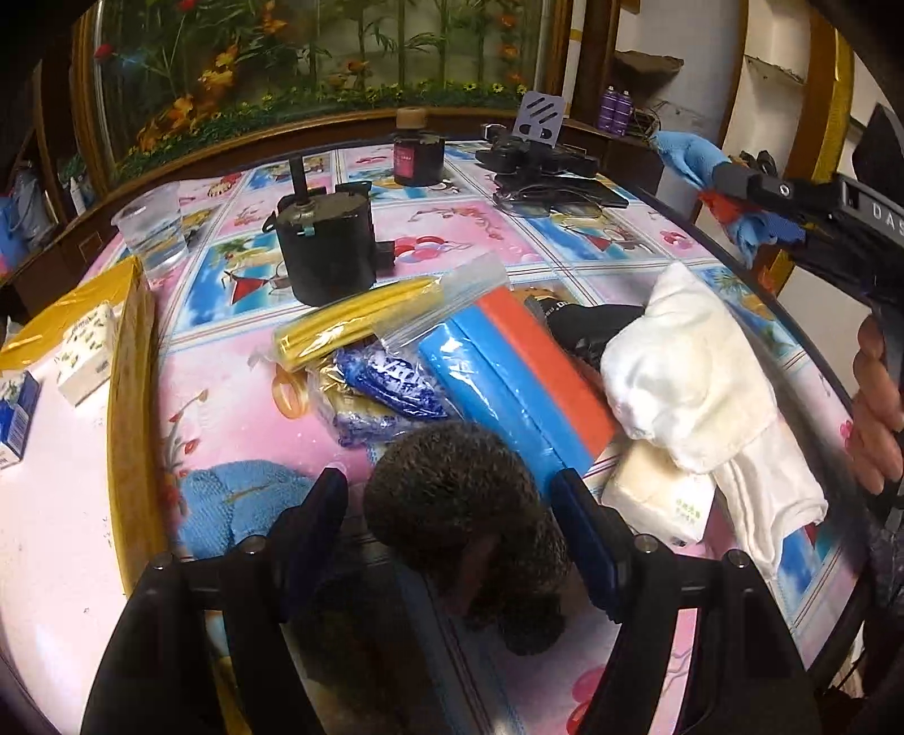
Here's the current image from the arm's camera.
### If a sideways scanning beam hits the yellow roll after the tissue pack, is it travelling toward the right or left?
left

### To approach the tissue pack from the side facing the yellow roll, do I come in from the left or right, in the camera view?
left

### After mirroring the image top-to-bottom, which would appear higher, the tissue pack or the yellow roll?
the tissue pack

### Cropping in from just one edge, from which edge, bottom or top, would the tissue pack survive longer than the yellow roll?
top

